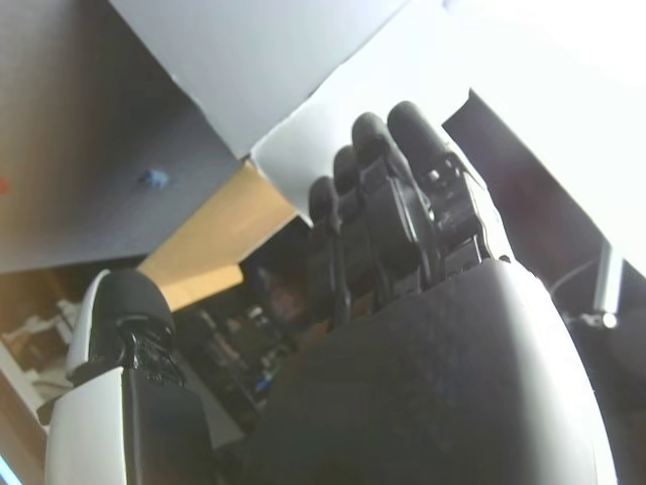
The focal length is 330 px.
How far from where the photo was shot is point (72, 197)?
0.36 meters

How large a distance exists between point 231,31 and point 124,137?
0.23m

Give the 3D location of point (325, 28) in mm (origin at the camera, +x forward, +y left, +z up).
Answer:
(173, 10, 120)

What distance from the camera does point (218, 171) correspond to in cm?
52.9

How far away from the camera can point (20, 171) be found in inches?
11.43

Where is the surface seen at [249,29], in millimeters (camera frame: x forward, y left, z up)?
(182, 53, 126)

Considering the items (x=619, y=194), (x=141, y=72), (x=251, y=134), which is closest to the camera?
(x=251, y=134)

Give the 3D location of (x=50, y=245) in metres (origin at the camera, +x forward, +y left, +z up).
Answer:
(0.400, 0.360, 0.016)

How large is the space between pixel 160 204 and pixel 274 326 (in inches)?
72.61

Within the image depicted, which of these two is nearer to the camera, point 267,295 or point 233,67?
point 233,67

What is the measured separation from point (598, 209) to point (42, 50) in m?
0.64

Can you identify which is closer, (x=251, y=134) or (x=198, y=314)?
(x=251, y=134)

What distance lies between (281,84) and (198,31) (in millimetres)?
62

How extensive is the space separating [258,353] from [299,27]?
90.89 inches

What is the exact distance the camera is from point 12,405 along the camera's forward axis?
0.48 metres

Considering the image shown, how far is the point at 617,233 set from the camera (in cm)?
47.8

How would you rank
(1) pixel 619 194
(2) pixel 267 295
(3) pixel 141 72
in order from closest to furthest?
(3) pixel 141 72, (1) pixel 619 194, (2) pixel 267 295

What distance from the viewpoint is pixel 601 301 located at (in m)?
0.46

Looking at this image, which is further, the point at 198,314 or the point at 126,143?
the point at 198,314

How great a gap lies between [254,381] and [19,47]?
2.33 metres

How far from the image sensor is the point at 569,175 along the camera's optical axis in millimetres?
482

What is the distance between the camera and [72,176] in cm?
33.7

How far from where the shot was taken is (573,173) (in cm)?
47.0
